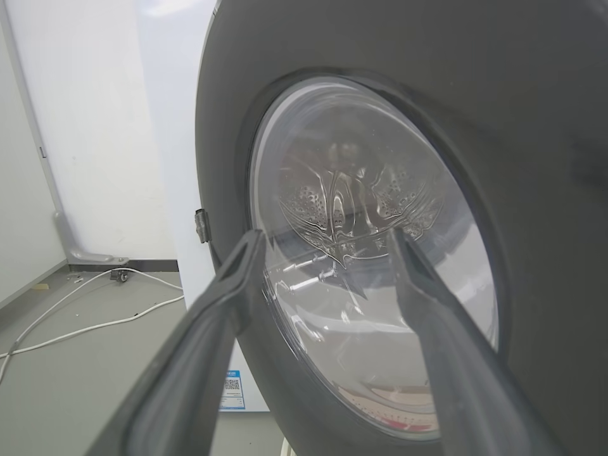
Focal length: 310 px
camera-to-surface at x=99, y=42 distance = 90.9 cm
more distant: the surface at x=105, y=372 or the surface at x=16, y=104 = The surface at x=16, y=104
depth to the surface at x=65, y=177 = 109.4 cm
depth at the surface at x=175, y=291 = 110.1 cm
